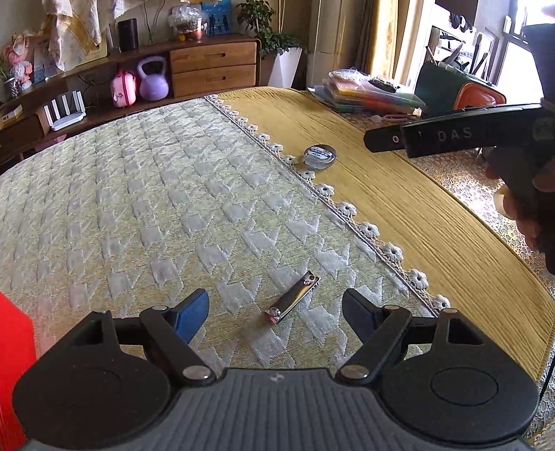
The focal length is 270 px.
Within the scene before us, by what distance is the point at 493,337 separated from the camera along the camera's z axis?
174 mm

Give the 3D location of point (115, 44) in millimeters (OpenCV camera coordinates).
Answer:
(-988, -1117, 1146)

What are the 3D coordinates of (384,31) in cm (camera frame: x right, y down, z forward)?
(61.8, -112.6, 116.9)

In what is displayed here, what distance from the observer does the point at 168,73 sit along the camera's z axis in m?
1.25

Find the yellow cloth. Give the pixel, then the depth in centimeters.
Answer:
(405, 212), 28.5 centimeters

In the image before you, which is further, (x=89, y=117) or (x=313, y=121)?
(x=89, y=117)

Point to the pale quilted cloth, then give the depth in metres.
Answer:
(142, 190), 0.284 metres

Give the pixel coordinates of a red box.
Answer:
(9,367)

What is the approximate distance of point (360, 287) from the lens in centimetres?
21.4

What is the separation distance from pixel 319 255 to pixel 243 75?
1.50m

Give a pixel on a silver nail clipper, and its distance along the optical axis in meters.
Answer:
(292, 298), 0.195 meters

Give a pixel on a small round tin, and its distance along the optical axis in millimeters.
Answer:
[319,156], 321 millimeters

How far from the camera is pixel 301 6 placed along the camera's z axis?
1.32 meters

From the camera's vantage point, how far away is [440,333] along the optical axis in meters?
0.07

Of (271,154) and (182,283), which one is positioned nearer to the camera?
(182,283)

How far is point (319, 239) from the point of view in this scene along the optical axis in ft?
0.82

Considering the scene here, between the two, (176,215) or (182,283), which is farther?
(176,215)

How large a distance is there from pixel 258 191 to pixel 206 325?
0.517 ft

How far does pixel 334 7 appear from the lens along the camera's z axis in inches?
47.49

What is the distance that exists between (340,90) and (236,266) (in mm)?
419

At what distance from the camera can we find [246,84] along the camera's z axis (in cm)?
145.0

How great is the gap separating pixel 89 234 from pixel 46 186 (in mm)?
164
